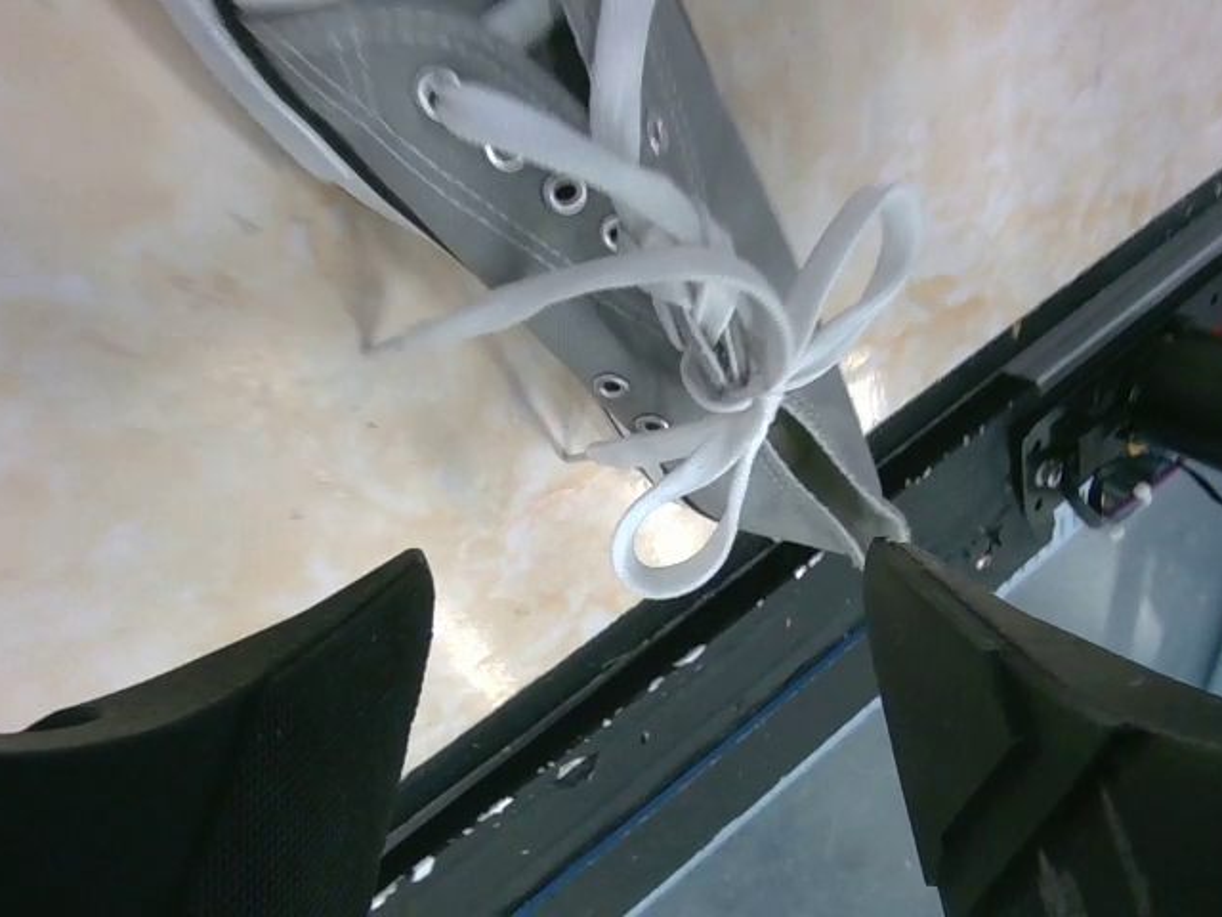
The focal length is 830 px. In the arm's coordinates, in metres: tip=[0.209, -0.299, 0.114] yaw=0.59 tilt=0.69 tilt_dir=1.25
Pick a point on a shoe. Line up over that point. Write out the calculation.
Shoe: at (518, 125)
Where the gripper would land: (453, 388)
Gap right in the image ≈ -0.003 m
Gap up in the image ≈ 0.072 m
Image right, in the arm's axes = (cos(yaw), sin(yaw)) = (cos(0.59), sin(0.59)) = (0.831, 0.556)
Image up, in the arm's axes = (-sin(yaw), cos(yaw)) = (-0.556, 0.831)
Move = gap right × image right + gap up × image up = -0.003 × (0.831, 0.556) + 0.072 × (-0.556, 0.831) = (-0.043, 0.058) m
Target = tip + move = (0.209, -0.299) + (-0.043, 0.058) = (0.166, -0.241) m
Length of the move = √((-0.043)² + 0.058²) = 0.072 m
Lined up before moving (within 0.02 m)? 0.072 ≥ 0.02, so no
